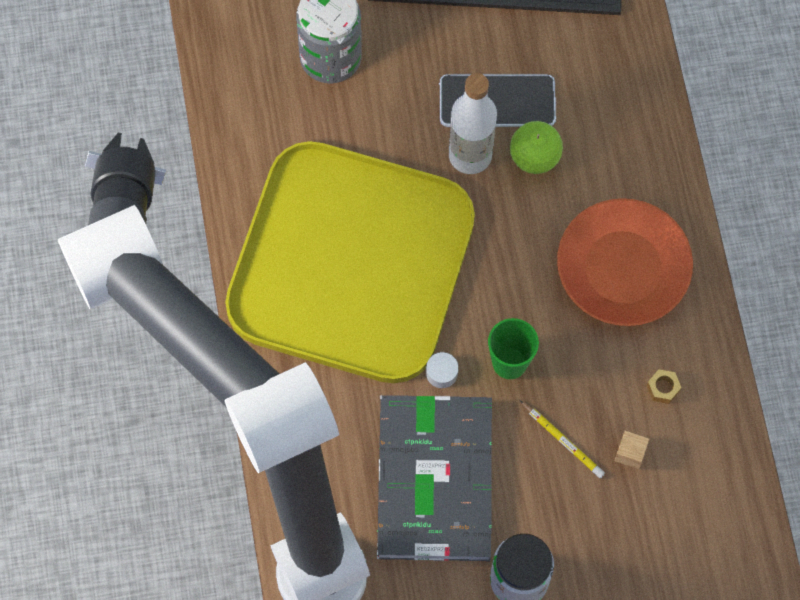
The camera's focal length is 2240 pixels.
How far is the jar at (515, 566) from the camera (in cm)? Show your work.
Actual size: about 7.6 cm
Edge pixels: (492, 566), (553, 566)
Size in pixels = 553 - 492 = 61 px
Distance from the camera = focal length * actual size / size in pixels = 2240 * 7.6 / 61 = 279.1 cm
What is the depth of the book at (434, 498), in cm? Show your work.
Actual size: about 21.8 cm
Edge pixels: (433, 559), (436, 396)
Size in pixels = sqrt((436 - 433)^2 + (559 - 396)^2) = 163 px
Distance from the camera = focal length * actual size / size in pixels = 2240 * 21.8 / 163 = 299.6 cm
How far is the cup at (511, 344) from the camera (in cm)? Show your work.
Actual size: about 7.7 cm
Edge pixels: (495, 371), (525, 322)
Size in pixels = sqrt((525 - 495)^2 + (371 - 322)^2) = 57 px
Distance from the camera = focal length * actual size / size in pixels = 2240 * 7.7 / 57 = 302.6 cm
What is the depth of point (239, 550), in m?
3.83
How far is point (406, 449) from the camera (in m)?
2.93
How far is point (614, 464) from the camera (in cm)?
295.4
